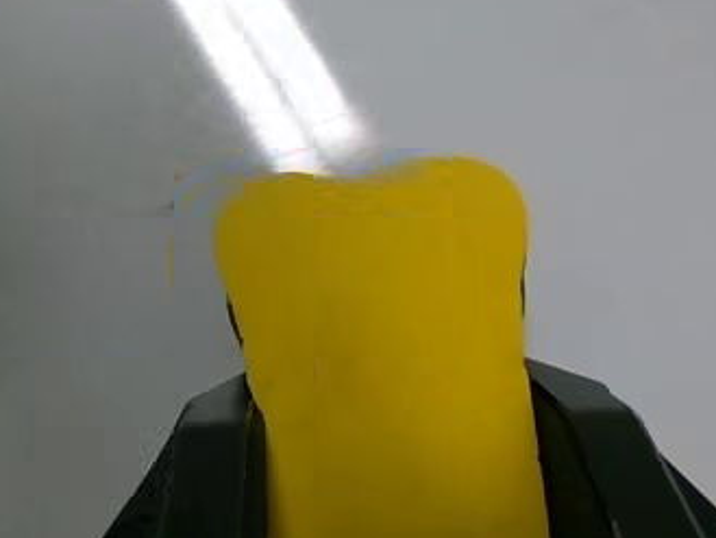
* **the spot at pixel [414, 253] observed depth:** 0.09 meters
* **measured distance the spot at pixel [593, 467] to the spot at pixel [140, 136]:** 0.08 meters
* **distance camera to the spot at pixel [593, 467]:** 0.07 meters
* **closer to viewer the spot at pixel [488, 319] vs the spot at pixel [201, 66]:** The spot at pixel [488, 319]
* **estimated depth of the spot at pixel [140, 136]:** 0.12 meters
